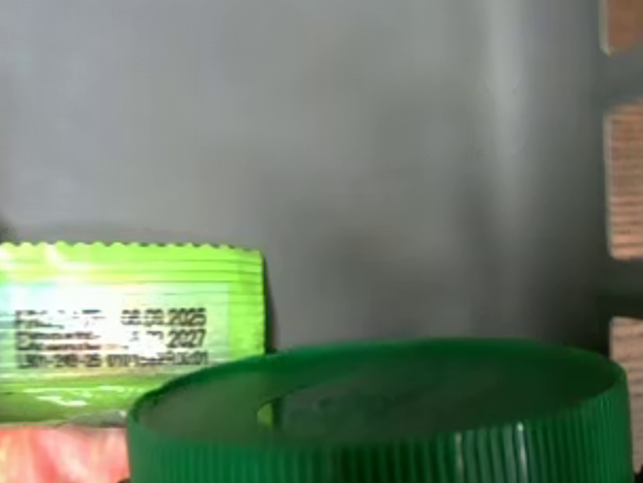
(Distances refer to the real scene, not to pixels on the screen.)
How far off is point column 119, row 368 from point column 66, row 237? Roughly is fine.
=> Roughly 1 inch in a straight line.
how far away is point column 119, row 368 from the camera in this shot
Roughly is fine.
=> 5 inches.
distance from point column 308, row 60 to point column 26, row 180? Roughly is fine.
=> I'd say 2 inches.
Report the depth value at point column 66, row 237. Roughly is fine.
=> It's 5 inches away.
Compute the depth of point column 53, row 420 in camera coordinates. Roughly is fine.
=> That's 5 inches.
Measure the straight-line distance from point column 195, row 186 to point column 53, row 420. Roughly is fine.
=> Around 2 inches, point to point.
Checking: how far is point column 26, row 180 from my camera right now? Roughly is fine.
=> 5 inches.
